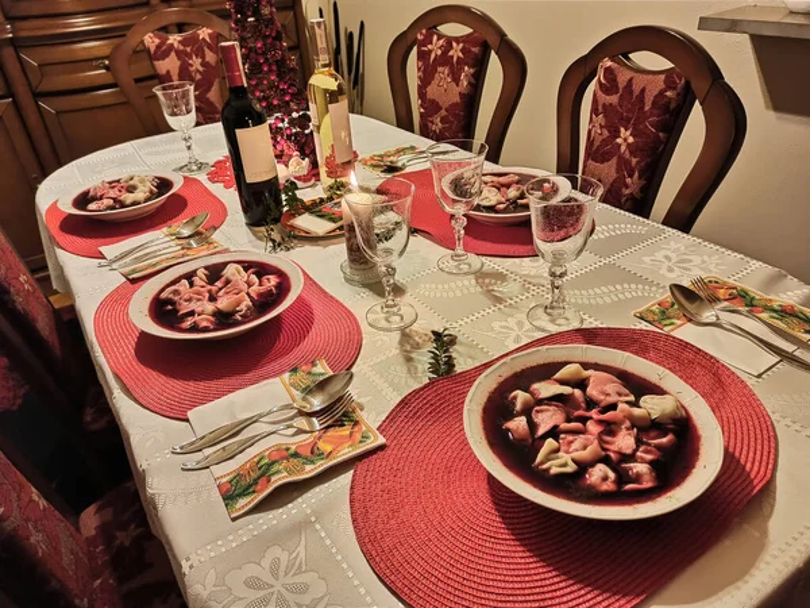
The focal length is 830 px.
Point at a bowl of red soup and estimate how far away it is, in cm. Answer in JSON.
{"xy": [594, 431], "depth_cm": 78.3}
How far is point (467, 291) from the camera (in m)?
1.113
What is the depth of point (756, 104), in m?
1.705
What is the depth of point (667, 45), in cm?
131.3
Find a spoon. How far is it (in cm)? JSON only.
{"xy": [303, 406], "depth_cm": 89.1}
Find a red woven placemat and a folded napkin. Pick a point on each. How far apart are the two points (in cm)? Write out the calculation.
Red woven placemat: pixel (223, 360), depth ≈ 100.5 cm
Folded napkin: pixel (280, 445), depth ≈ 85.5 cm
Difference in the image plane ≈ 11.9 cm
Depth difference = 100.5 − 85.5 = 15.0 cm
Distance = √(difference in the image plane² + depth difference²) = √(11.9² + 15.0²) = 19.1 cm
